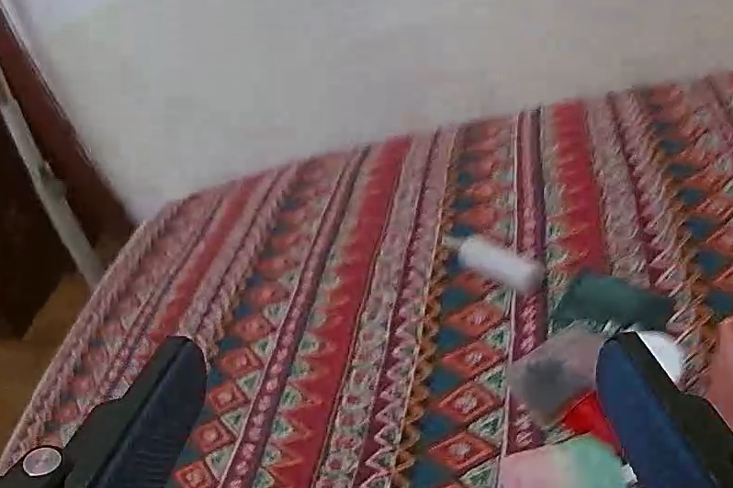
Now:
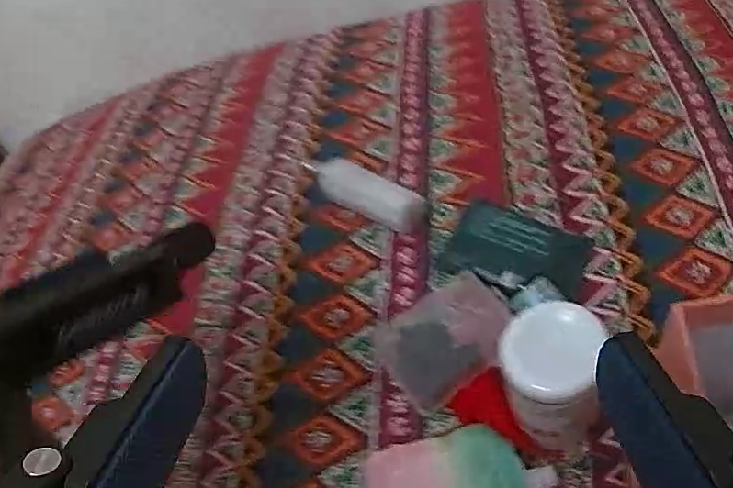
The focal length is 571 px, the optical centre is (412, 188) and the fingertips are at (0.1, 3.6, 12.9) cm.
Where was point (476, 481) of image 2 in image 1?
[584, 475]
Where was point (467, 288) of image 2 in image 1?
[577, 335]
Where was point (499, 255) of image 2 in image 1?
[601, 310]
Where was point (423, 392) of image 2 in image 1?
[544, 412]
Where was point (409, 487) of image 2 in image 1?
[531, 482]
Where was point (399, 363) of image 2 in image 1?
[524, 391]
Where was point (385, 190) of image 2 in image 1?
[510, 260]
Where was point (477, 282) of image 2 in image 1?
[585, 331]
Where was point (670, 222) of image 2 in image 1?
out of view
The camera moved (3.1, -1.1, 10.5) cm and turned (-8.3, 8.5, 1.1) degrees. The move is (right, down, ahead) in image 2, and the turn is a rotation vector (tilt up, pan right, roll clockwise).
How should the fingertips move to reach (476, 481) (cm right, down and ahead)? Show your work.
Same point in image 1: (584, 475)
Lens distortion: too large to triangulate
Estimated depth ≈ 25.5 cm
Right of the camera ≈ 3.2 cm
Down from the camera ≈ 14.5 cm
Offset = (right, down, depth) - fingertips = (3.2, 14.5, 25.5) - (0.1, 3.6, 12.9) = (3.1, 10.9, 12.6) cm
Between the fingers? no
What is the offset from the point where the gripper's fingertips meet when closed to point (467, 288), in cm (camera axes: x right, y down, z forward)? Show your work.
Same point in image 1: (577, 335)
Lens distortion: too large to triangulate
Estimated depth ≈ 32.0 cm
Right of the camera = (x - centre x) × depth / focal length = (467 - 412) × 32.0 / 571 = 3.1 cm
Down from the camera = (y - centre y) × depth / focal length = (288 - 188) × 32.0 / 571 = 5.6 cm
Offset = (right, down, depth) - fingertips = (3.1, 5.6, 32.0) - (0.1, 3.6, 12.9) = (3.0, 2.0, 19.1) cm
Between the fingers? no
